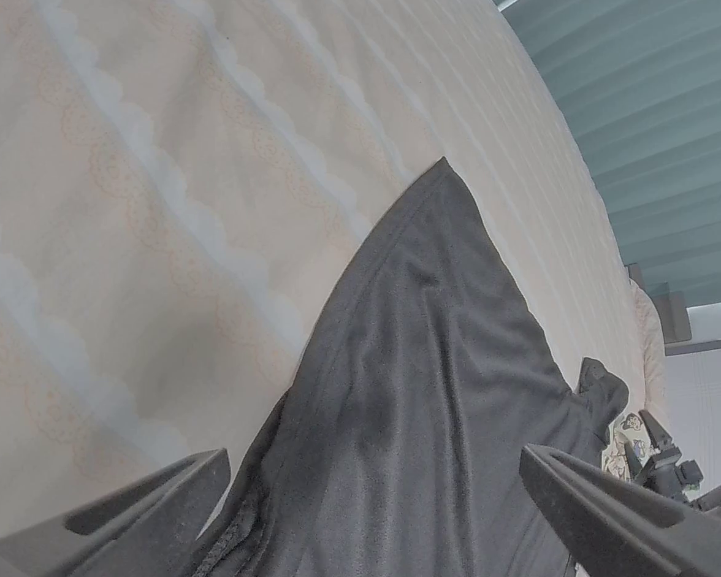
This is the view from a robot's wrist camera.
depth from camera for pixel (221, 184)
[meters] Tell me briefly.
It's roughly 0.143 m from the lens.
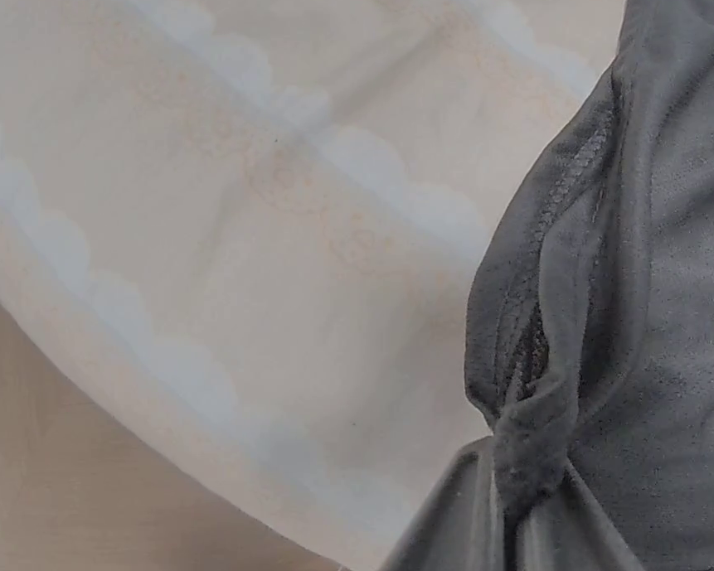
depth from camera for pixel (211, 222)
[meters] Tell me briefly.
It's roughly 0.126 m from the lens.
